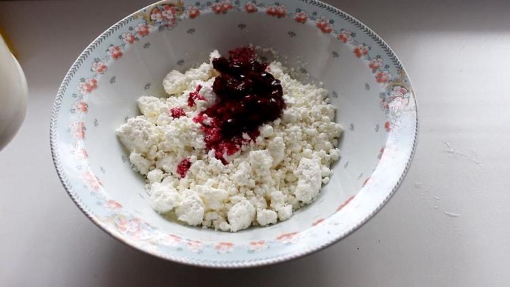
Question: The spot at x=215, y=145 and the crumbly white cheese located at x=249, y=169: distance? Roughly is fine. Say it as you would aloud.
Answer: three centimetres

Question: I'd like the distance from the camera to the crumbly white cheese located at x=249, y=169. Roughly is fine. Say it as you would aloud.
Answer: forty centimetres

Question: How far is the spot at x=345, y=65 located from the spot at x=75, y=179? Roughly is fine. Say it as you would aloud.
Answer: eighteen centimetres

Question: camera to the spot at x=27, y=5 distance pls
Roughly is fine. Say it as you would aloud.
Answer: fifty-five centimetres

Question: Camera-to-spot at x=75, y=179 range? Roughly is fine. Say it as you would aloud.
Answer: thirty-eight centimetres

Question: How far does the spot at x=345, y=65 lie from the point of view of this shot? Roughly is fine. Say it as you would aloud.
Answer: forty-four centimetres

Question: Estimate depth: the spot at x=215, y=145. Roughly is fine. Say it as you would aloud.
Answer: forty-two centimetres

